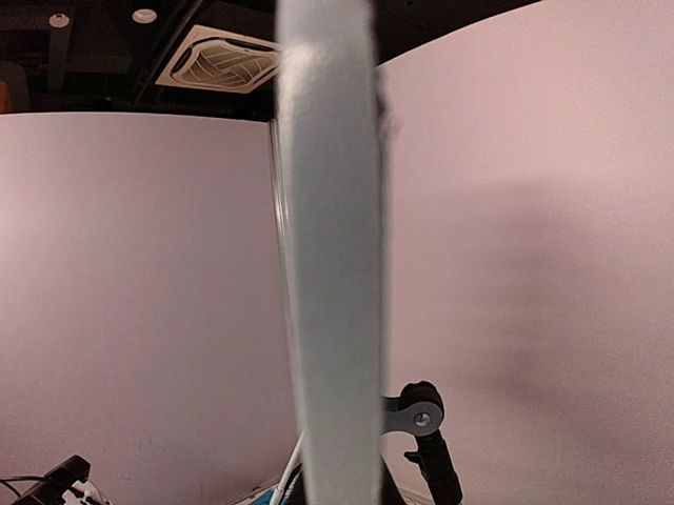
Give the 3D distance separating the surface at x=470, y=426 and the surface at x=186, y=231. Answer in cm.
71.9
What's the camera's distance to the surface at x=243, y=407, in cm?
82.1
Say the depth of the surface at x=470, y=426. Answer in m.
0.597
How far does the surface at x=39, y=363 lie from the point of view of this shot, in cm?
51.0
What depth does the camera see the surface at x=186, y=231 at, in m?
0.757
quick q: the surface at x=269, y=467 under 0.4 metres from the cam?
Nope.
